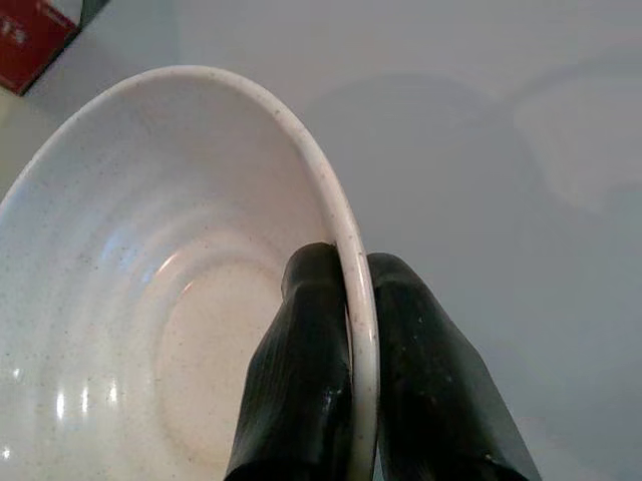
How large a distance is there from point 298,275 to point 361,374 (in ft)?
0.07

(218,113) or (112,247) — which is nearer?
(218,113)

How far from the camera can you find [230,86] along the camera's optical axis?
102 millimetres

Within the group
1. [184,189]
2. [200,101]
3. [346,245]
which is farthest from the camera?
[184,189]

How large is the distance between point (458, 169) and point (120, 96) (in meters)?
0.11

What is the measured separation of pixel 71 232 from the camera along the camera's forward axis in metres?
0.16

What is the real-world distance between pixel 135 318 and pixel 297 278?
0.379 ft

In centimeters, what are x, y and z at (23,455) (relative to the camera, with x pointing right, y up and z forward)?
(-10.8, -8.0, 14.8)

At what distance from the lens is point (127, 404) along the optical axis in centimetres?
15.6

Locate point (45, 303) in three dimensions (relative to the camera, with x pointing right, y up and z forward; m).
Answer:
(-0.109, -0.027, 0.160)

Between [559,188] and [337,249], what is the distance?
84mm

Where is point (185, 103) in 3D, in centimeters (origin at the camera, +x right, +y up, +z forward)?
(-4.1, 4.0, 12.3)

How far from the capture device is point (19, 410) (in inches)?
6.00

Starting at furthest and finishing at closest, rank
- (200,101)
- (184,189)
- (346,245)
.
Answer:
(184,189), (200,101), (346,245)

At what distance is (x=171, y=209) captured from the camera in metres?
0.16

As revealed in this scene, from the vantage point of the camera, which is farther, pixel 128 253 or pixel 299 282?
pixel 128 253

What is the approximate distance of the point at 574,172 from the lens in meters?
0.12

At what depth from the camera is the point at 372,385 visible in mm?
65

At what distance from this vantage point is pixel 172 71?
0.377ft

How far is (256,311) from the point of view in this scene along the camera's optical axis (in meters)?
0.14

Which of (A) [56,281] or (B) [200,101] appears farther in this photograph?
(A) [56,281]

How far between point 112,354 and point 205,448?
5.6 centimetres

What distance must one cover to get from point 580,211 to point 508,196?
20 mm
